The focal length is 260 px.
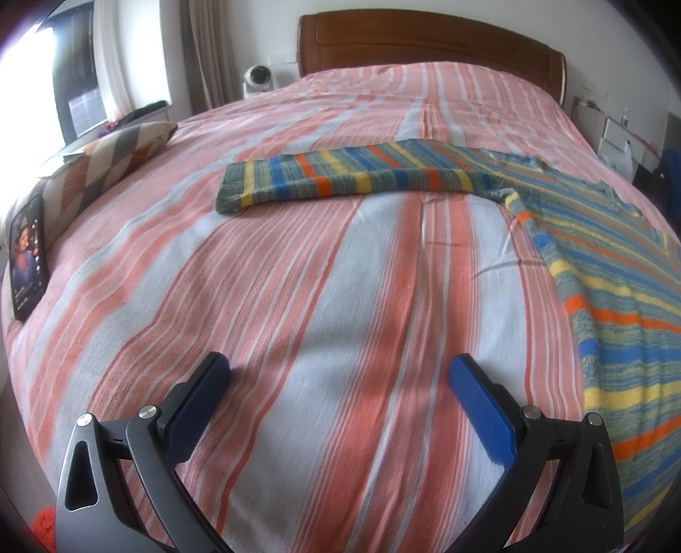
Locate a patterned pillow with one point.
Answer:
(111,162)

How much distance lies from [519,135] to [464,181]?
468mm

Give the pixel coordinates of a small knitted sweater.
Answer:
(605,272)

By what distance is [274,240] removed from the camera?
0.147m

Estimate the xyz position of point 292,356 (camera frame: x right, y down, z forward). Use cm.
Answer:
(-1.7, 3.0, 9.8)

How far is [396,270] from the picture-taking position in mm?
126

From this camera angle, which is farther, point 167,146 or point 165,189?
point 167,146

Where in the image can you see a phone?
(28, 260)

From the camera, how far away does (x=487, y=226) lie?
0.151 meters

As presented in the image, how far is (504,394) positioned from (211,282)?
0.138 m

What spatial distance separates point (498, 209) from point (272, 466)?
0.209m

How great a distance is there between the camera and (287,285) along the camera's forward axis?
12.2 cm

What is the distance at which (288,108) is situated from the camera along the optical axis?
481mm

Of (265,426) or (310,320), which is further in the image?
(310,320)

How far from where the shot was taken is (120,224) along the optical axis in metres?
0.175

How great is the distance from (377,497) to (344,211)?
0.153m

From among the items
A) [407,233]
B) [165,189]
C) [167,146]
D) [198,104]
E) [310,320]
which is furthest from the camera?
[198,104]

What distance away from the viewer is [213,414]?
0.080 meters

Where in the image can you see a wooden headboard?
(426, 43)

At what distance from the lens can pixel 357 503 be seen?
0.060 metres

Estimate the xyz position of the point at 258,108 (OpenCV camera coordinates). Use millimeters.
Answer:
(-192, -421, 530)
